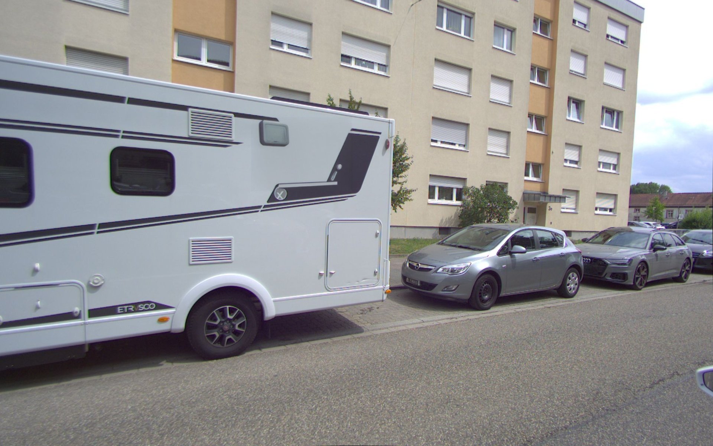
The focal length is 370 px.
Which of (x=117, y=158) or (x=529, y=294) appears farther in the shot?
(x=529, y=294)

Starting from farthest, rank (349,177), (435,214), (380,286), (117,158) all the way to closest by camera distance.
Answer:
(435,214), (380,286), (349,177), (117,158)

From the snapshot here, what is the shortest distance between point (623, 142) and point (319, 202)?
95.4 feet

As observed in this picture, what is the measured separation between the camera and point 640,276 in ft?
30.7

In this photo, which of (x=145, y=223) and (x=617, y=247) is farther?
(x=617, y=247)

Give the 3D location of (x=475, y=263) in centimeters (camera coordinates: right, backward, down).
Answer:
(203, -636, 63)

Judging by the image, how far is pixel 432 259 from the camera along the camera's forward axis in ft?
21.6

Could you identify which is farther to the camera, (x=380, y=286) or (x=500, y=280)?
(x=500, y=280)

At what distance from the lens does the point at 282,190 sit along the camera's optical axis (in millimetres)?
4150

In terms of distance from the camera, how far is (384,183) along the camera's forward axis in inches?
191

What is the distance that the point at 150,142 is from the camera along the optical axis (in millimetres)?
3447

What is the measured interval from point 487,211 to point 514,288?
11787 mm

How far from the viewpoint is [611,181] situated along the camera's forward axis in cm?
2539

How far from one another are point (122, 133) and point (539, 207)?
2341 centimetres

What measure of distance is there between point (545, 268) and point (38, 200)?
7882mm

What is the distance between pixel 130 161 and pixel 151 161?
175 millimetres

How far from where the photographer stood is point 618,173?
25.7 meters

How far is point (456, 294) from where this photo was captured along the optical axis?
6.30 m

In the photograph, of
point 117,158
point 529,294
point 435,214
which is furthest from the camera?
point 435,214

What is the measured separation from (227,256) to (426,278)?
3705 millimetres

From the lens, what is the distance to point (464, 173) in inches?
761

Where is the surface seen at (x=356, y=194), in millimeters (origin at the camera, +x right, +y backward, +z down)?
(-33, -4634, -376)

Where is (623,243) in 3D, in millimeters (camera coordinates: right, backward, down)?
(6980, -9660, 462)
